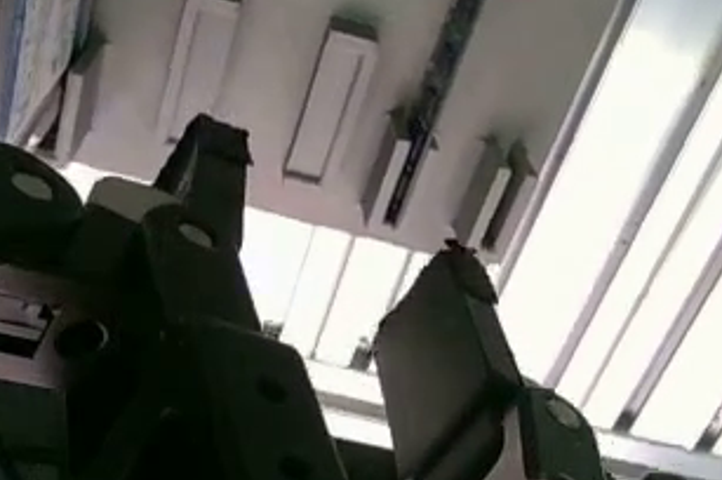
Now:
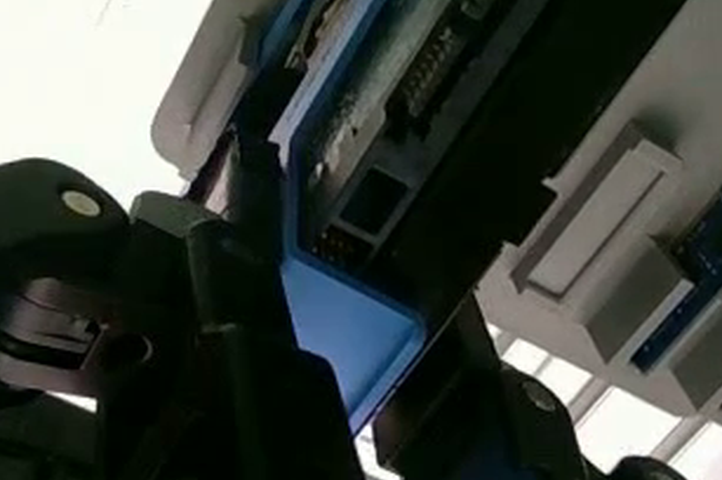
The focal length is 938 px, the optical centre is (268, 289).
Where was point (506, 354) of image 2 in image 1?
[312, 241]
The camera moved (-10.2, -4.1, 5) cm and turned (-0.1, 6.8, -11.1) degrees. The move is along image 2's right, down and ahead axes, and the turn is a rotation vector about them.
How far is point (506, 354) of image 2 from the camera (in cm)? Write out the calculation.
In image 1: (312, 241)
Lens distortion: small
With the camera's turn undone = (312, 241) rotated by (0.1, -6.8, 11.1) degrees = (210, 238)
Disparity in x = 210 - 506 = -296 px
Pixels from centre = 210 - 268 = -58 px
Depth = (focal length · move right - pixels from centre · move ahead) / disparity = (938 · (-10.2) - (-58) · 5) / (-296) = (-9567.6 - (-290)) / (-296) = -9277.6 / (-296) = 31.3 cm
